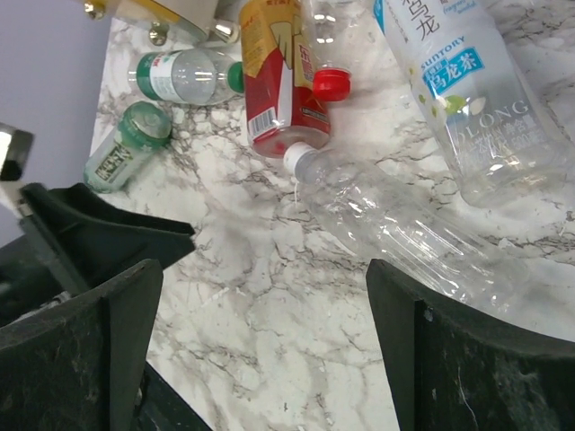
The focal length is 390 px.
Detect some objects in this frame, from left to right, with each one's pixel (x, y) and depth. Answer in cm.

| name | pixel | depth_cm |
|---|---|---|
| clear plastic bottle | [143, 129] | 51.6 |
| clear plastic bottle | [193, 76] | 43.7 |
| bottle with red cap | [331, 25] | 37.6 |
| clear plastic bottle | [366, 207] | 34.0 |

